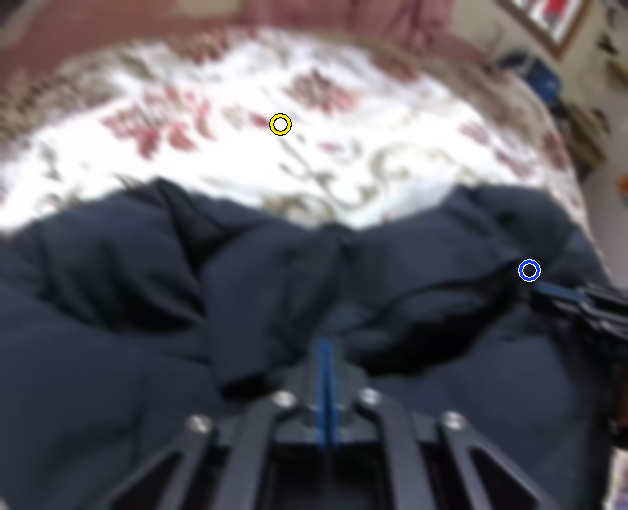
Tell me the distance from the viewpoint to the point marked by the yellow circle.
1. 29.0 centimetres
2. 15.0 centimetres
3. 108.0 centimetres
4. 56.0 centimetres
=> 1. 29.0 centimetres
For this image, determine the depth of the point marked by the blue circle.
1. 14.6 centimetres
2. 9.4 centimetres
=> 1. 14.6 centimetres
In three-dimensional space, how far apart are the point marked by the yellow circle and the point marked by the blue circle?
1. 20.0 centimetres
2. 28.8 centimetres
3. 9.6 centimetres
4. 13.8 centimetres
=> 2. 28.8 centimetres
